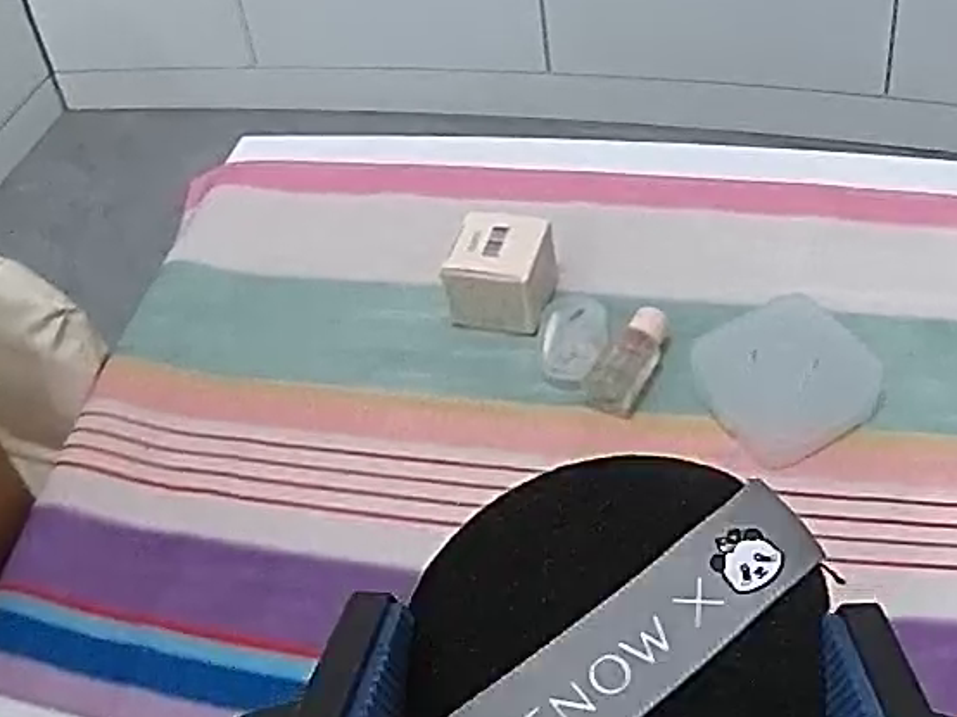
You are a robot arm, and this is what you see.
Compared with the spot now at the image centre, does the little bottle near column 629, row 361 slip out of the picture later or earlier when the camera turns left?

earlier

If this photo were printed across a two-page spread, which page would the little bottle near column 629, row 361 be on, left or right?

right

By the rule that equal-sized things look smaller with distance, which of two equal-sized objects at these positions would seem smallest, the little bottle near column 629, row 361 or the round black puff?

the little bottle

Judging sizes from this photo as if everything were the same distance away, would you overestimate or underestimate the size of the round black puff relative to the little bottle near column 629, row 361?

overestimate

